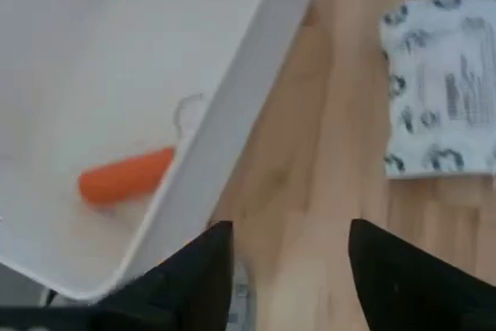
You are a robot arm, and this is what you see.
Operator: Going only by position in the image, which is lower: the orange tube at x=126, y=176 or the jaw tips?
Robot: the jaw tips
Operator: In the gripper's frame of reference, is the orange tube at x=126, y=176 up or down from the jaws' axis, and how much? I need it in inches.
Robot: 3.3 in down
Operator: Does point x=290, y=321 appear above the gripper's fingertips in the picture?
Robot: no
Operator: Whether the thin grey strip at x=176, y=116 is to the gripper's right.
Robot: no
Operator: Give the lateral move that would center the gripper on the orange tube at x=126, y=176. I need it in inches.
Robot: 5.9 in left
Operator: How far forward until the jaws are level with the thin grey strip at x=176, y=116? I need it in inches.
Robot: approximately 12.5 in
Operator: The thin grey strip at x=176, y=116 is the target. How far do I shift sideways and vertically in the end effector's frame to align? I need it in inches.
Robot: 4.1 in left / 1.2 in down
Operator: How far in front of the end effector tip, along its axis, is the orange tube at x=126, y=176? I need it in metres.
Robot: approximately 0.268 m
